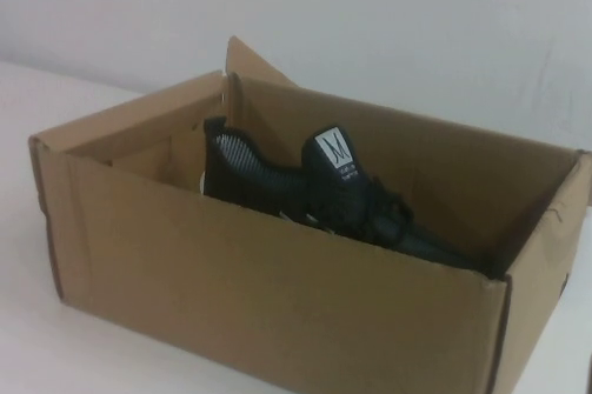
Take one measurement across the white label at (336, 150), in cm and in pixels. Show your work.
True size ≈ 2.7 cm
Endpoints: (326, 132), (344, 165)
Apparent size = √((344 − 326)² + (165 − 132)²) = 38 px
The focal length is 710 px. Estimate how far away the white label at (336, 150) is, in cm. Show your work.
Depth = focal length × true size / apparent size = 710 × 2.7 / 38 = 50.4 cm
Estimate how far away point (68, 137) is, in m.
0.474
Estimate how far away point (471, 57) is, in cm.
73.4
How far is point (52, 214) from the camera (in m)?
0.466
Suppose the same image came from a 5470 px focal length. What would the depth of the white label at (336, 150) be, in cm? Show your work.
Depth = focal length × true size / apparent size = 5470 × 2.7 / 38 = 388.7 cm
